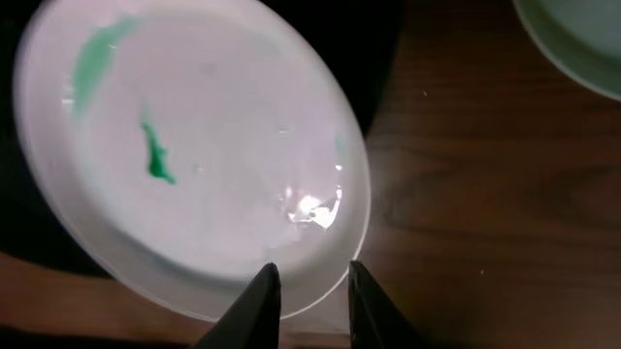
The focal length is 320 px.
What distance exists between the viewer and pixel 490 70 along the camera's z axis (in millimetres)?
144

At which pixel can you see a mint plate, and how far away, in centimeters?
(572, 35), 13.0 centimeters

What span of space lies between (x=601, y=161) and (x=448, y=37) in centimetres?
10.5

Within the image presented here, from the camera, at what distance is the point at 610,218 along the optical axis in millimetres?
176

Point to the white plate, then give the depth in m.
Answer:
[194,154], 0.179 m

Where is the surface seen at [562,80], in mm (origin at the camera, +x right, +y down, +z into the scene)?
(117, -42, 143)

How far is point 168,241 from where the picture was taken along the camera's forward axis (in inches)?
8.32

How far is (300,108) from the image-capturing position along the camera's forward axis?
0.157 meters

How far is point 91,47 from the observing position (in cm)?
15.6

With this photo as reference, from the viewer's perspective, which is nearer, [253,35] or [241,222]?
[253,35]

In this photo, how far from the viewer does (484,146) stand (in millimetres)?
163

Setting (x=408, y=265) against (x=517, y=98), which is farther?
(x=408, y=265)

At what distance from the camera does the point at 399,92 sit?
155mm

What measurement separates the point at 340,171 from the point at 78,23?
148 millimetres

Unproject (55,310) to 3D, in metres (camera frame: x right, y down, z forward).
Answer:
(-0.247, 0.135, 0.306)

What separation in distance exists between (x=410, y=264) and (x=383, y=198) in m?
0.058

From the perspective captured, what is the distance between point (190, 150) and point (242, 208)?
1.79 inches

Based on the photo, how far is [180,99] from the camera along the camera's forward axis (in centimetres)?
16.4
